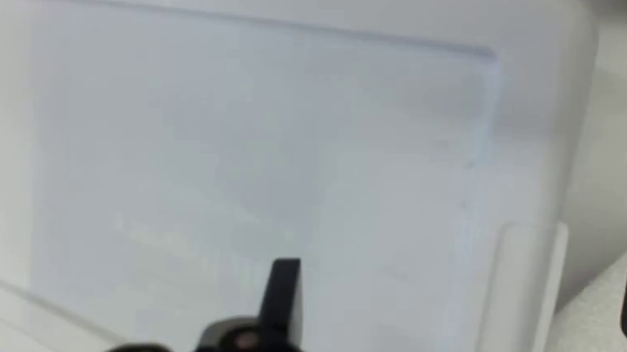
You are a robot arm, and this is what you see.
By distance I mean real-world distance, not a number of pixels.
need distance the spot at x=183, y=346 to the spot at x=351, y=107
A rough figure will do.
136 mm
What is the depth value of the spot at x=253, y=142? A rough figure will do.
231 mm
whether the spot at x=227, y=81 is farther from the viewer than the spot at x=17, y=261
no
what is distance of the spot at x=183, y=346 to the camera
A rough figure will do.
265 mm
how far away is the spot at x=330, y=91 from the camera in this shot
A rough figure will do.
209 mm
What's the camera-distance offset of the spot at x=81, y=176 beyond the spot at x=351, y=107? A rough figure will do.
87 mm
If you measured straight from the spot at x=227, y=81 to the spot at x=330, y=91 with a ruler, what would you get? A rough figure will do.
48 mm
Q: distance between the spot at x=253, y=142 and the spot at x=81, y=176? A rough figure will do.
107 mm
